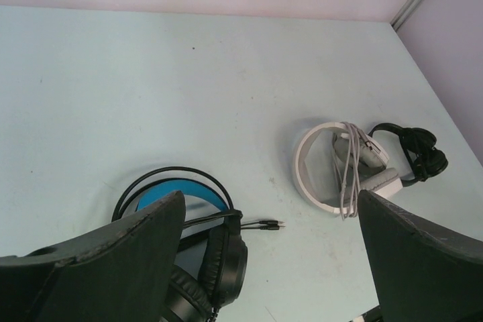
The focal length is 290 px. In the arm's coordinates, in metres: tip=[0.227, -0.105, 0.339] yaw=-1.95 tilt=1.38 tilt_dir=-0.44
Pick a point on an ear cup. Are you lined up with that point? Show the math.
Ear cup: pixel (210, 267)
Spot straight below the gripper: (211, 264)
Offset right in the picture ≈ 0.000 m
Offset up in the picture ≈ -0.004 m
Picture right, in the arm's axes = (cos(yaw), sin(yaw)) = (cos(-1.95), sin(-1.95)) = (-0.370, -0.929)
Picture up, in the arm's axes = (-sin(yaw), cos(yaw)) = (0.929, -0.370)
Move = offset right * picture right + offset up * picture up = 0.000 * (-0.370, -0.929) + (-0.004) * (0.929, -0.370) = (-0.004, 0.001) m
Goal = tip + move = (0.227, -0.105) + (-0.004, 0.001) = (0.223, -0.104) m
Length of the move = sqrt((-0.004)^2 + 0.001^2) = 0.004 m
Lined up (within 0.02 m)? 0.004 < 0.02, so yes
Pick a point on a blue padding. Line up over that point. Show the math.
Blue padding: pixel (192, 189)
Spot straight below the gripper: (211, 264)
Offset right in the picture ≈ -0.033 m
Offset up in the picture ≈ 0.114 m
Picture right, in the arm's axes = (cos(yaw), sin(yaw)) = (cos(-1.95), sin(-1.95)) = (-0.370, -0.929)
Picture up, in the arm's axes = (-sin(yaw), cos(yaw)) = (0.929, -0.370)
Move = offset right * picture right + offset up * picture up = -0.033 * (-0.370, -0.929) + 0.114 * (0.929, -0.370) = (0.118, -0.012) m
Goal = tip + move = (0.227, -0.105) + (0.118, -0.012) = (0.345, -0.117) m
Length of the move = sqrt(0.118^2 + (-0.012)^2) = 0.119 m
Lined up before moving (within 0.02 m)? 0.119 >= 0.02, so no
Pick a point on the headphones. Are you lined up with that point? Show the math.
Headphones: pixel (382, 182)
Spot straight below the gripper: (211, 264)
Offset right in the picture ≈ 0.275 m
Offset up in the picture ≈ 0.146 m
Picture right, in the arm's axes = (cos(yaw), sin(yaw)) = (cos(-1.95), sin(-1.95)) = (-0.370, -0.929)
Picture up, in the arm's axes = (-sin(yaw), cos(yaw)) = (0.929, -0.370)
Move = offset right * picture right + offset up * picture up = 0.275 * (-0.370, -0.929) + 0.146 * (0.929, -0.370) = (0.034, -0.309) m
Goal = tip + move = (0.227, -0.105) + (0.034, -0.309) = (0.261, -0.414) m
Length of the move = sqrt(0.034^2 + (-0.309)^2) = 0.311 m
Lined up (within 0.02 m)? 0.311 >= 0.02, so no
